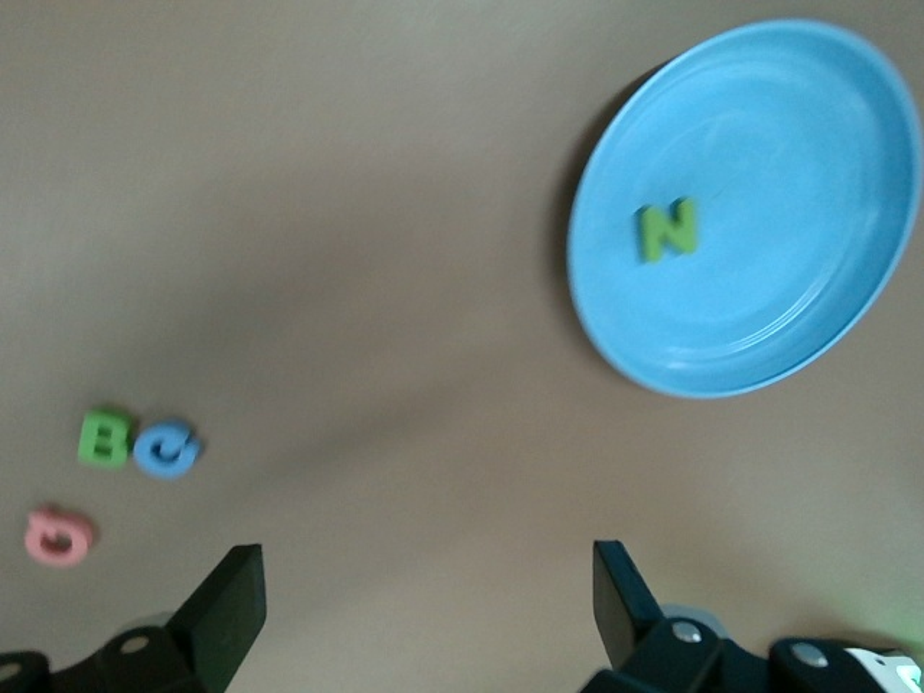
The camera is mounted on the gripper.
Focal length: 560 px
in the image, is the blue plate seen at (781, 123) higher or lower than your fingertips Higher.
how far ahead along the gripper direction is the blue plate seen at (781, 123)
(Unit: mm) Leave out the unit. 152
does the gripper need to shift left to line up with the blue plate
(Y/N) N.
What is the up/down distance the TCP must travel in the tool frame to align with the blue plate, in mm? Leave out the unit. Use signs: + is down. -164
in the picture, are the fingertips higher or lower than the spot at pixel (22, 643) Higher.
